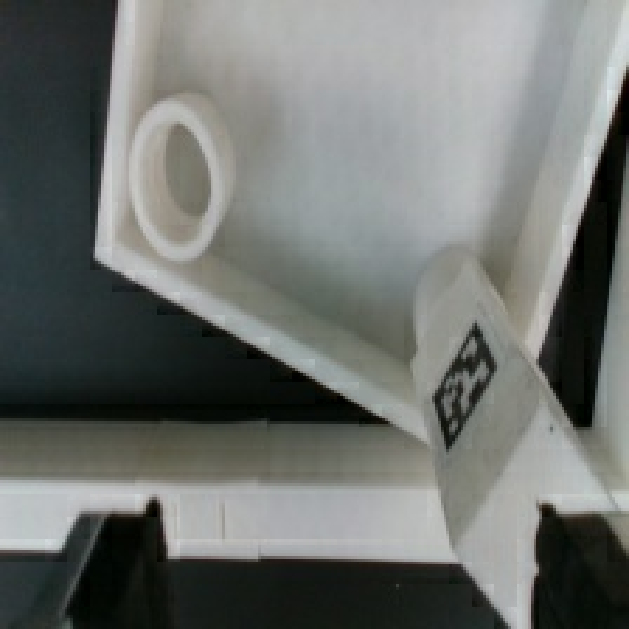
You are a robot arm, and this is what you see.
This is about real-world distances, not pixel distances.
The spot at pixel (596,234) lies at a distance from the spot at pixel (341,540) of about 13 centimetres.
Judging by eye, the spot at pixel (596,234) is 19 centimetres from the camera.
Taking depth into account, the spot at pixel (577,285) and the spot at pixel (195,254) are 16 centimetres apart.
